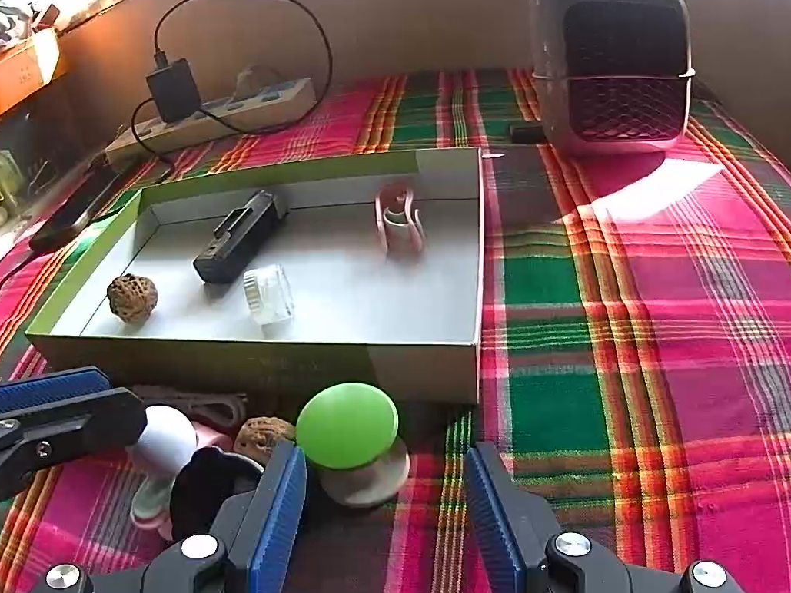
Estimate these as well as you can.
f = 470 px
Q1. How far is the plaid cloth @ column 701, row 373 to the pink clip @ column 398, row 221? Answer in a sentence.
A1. The distance separating the plaid cloth @ column 701, row 373 and the pink clip @ column 398, row 221 is roughly 170 millimetres.

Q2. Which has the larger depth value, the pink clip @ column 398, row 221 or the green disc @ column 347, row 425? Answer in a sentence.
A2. Of the pink clip @ column 398, row 221 and the green disc @ column 347, row 425, the one with the larger depth is the pink clip.

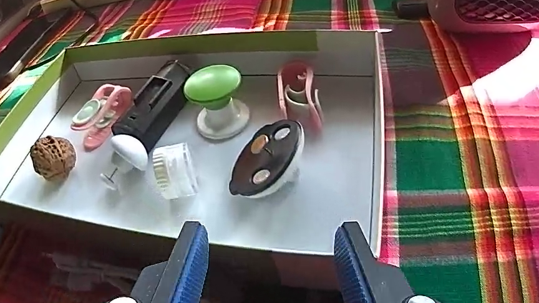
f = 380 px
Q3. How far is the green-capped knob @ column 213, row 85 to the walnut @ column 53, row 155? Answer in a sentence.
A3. The distance separating the green-capped knob @ column 213, row 85 and the walnut @ column 53, row 155 is roughly 105 millimetres.

